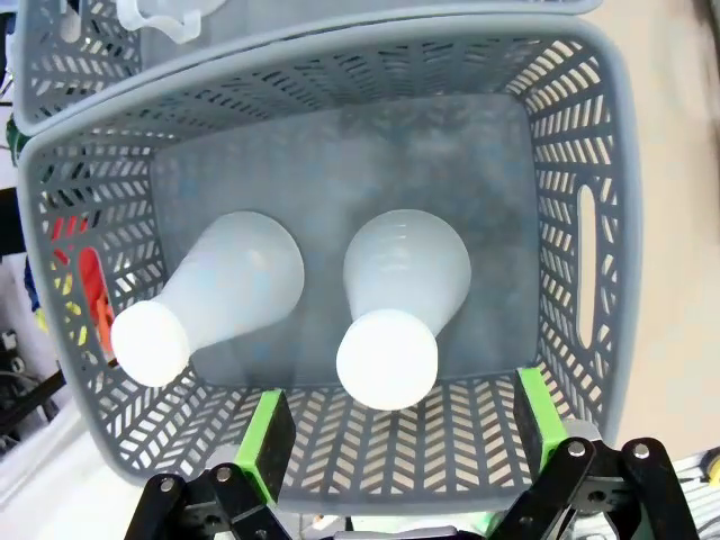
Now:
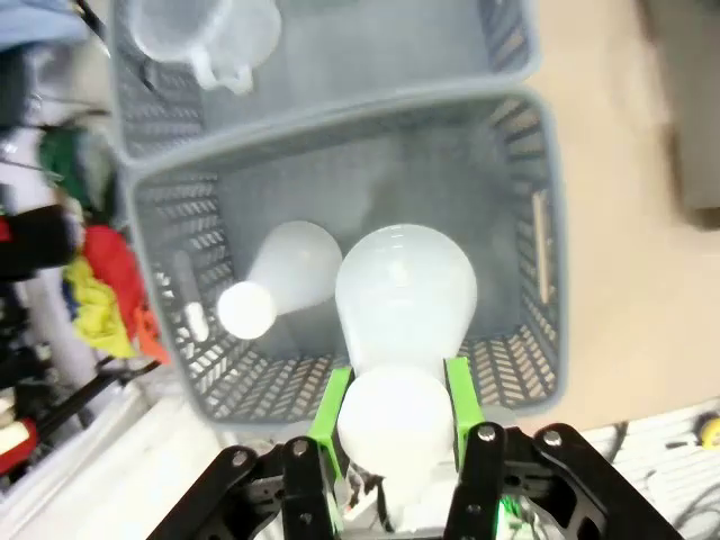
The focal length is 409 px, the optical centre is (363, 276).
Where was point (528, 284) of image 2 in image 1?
[553, 313]
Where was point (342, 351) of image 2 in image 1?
[301, 385]
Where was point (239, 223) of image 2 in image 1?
[175, 213]
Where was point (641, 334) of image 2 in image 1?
[673, 374]
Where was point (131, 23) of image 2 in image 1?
out of view
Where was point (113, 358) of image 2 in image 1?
hidden
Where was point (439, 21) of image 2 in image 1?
out of view
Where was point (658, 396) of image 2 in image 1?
[680, 443]
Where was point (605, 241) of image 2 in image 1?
[646, 259]
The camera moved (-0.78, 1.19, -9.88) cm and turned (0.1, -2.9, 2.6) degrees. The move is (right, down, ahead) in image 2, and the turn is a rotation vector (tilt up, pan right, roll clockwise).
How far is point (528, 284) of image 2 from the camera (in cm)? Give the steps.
In image 1: (553, 313)
Lens distortion: too large to triangulate
Depth ≈ 33.5 cm
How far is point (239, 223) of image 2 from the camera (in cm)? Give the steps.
In image 1: (175, 213)
Lens distortion: too large to triangulate
Depth ≈ 39.8 cm
